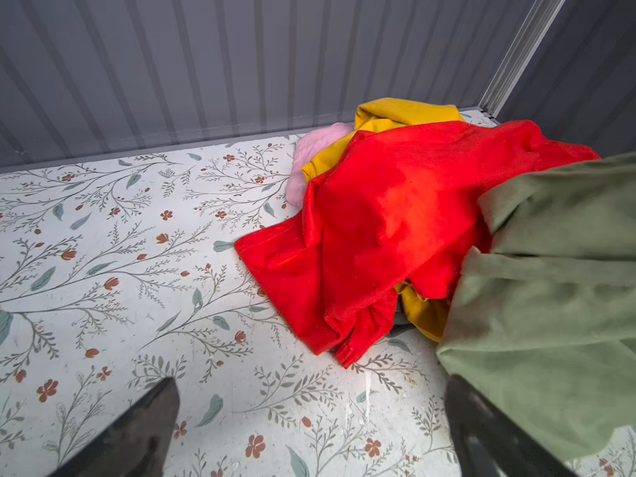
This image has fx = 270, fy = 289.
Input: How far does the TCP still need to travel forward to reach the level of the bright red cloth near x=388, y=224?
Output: I'd say 0.17 m.
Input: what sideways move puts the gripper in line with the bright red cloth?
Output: Around 0.08 m to the right.
